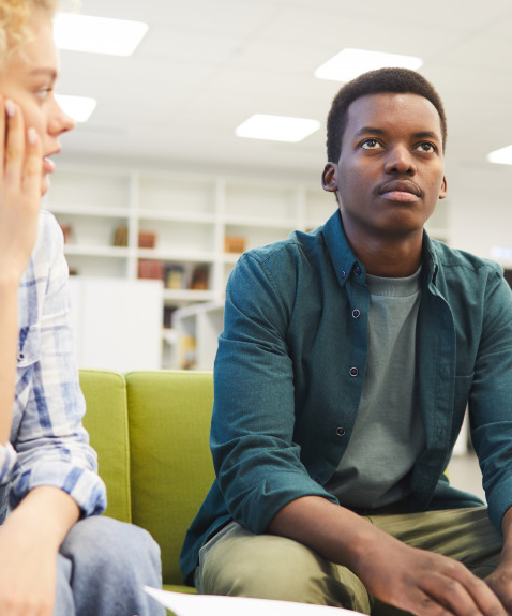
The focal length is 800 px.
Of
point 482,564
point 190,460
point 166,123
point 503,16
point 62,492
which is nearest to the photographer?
point 62,492

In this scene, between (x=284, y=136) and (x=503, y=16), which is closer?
(x=503, y=16)

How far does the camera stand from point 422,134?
1.52 metres

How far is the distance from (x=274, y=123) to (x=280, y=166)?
4.89ft

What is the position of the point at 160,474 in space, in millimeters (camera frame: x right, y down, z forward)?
(-205, 354, 1716)

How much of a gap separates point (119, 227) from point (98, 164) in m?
0.72

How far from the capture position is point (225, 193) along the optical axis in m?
8.70

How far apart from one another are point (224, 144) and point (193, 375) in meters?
6.17

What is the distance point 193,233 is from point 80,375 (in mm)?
6987

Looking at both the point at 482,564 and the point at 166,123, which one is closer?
the point at 482,564

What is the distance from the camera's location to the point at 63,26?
16.3 feet

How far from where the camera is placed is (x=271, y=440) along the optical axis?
1.26m

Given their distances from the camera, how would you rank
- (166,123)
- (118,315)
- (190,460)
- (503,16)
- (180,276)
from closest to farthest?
(190,460)
(503,16)
(118,315)
(166,123)
(180,276)

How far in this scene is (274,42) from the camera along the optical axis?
5169 mm

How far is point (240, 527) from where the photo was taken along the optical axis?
1298mm

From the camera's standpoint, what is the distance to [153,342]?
18.3 feet

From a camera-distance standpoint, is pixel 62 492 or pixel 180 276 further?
pixel 180 276

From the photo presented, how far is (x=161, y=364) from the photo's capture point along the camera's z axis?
7856 millimetres

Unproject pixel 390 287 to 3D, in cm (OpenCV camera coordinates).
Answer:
(26, -4, 153)

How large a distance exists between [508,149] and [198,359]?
3857 millimetres

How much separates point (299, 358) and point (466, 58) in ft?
14.8

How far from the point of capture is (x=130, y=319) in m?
5.53

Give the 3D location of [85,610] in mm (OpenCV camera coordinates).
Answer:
(-178, 314, 838)
